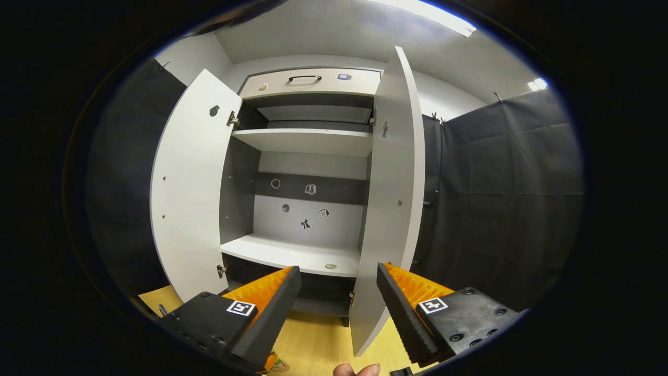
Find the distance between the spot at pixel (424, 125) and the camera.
1072 mm

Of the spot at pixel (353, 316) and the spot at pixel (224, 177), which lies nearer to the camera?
The spot at pixel (353, 316)

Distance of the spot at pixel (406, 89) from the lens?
185 mm

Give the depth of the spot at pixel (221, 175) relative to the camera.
448 mm

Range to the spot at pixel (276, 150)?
695 mm

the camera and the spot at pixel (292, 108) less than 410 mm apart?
No

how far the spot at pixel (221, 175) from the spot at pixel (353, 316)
621 mm

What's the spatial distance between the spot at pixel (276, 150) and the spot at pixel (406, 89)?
628 mm

